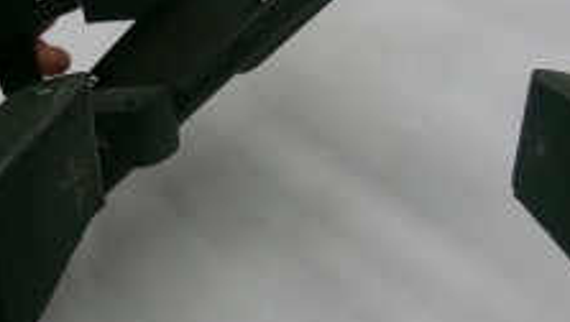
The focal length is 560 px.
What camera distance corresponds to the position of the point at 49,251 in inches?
3.27

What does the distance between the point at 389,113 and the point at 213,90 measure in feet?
0.390

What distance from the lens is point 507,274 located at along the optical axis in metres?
0.205

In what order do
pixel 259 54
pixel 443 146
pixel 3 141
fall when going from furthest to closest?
pixel 443 146 → pixel 259 54 → pixel 3 141

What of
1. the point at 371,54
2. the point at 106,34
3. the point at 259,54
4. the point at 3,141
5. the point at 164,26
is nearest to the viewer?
the point at 3,141

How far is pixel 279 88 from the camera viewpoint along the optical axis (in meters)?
0.290

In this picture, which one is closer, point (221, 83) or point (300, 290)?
point (221, 83)

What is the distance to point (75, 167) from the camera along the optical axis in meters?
0.092

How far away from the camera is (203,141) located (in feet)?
0.949

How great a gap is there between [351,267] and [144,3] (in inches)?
5.34

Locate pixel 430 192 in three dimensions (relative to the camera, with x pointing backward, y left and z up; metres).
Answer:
(-0.231, -0.059, -0.013)

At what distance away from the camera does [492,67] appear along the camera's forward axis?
9.91 inches

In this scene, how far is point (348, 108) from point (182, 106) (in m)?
0.120

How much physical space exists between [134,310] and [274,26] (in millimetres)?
160

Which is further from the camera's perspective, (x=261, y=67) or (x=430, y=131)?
(x=261, y=67)

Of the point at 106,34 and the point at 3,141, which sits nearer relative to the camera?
the point at 3,141

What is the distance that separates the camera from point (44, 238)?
82 millimetres

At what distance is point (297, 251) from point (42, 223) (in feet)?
0.545

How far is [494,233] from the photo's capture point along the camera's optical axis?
0.214 metres

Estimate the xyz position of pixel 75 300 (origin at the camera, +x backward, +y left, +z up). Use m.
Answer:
(-0.267, 0.100, -0.066)

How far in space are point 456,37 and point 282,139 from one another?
98 mm

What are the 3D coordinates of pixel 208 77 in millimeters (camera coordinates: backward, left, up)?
(-158, 22, 24)

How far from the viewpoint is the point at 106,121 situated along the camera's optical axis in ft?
0.501
